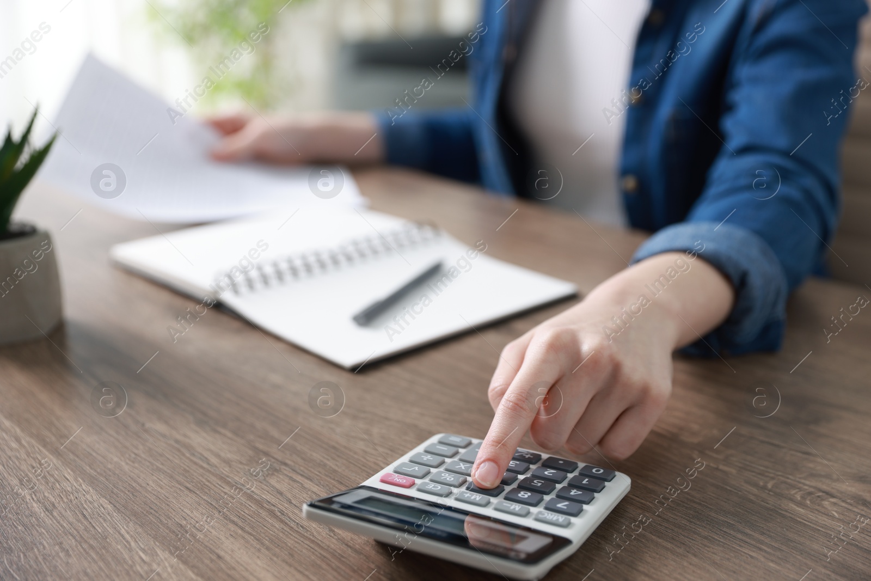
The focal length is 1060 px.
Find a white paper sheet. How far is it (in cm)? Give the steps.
Location: (165, 159)
Opposite edges: (55, 126), (363, 204)
Span in the image = sqrt((363 - 55)**2 + (204 - 126)**2) = 318 px
True span ~ 25.3 cm
Depth = focal length * true span / span in the image = 1060 * 25.3 / 318 = 84.3 cm
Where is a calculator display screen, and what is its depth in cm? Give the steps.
Location: (444, 524)
Opposite edges: (313, 502), (570, 544)
Span in the image = sqrt((570 - 313)**2 + (544 - 502)**2) = 260 px
True span ~ 10.5 cm
Depth = focal length * true span / span in the image = 1060 * 10.5 / 260 = 42.8 cm
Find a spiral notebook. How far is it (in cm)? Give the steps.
Location: (336, 280)
Opposite edges: (113, 260), (573, 294)
Span in the image = sqrt((573 - 113)**2 + (294 - 260)**2) = 461 px
True span ~ 29.1 cm
Depth = focal length * true span / span in the image = 1060 * 29.1 / 461 = 66.9 cm
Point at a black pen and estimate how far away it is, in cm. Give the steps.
Location: (394, 296)
Opposite edges: (355, 322), (441, 263)
Span in the image = sqrt((441 - 355)**2 + (322 - 263)**2) = 104 px
True span ~ 6.1 cm
Depth = focal length * true span / span in the image = 1060 * 6.1 / 104 = 62.2 cm
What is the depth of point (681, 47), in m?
0.822
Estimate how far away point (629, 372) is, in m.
0.497
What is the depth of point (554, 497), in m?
0.450
